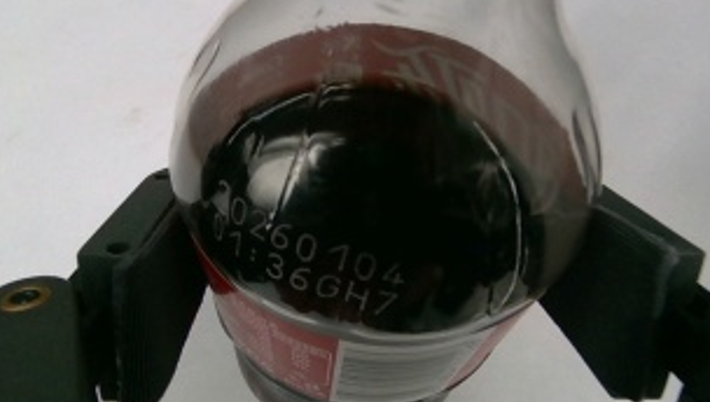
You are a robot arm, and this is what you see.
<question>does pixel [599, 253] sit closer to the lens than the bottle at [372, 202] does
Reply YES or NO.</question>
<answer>NO.</answer>
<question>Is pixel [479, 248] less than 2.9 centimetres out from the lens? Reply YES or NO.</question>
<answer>NO.</answer>
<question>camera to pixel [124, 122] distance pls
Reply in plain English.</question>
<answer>Roughly 24.6 centimetres.</answer>
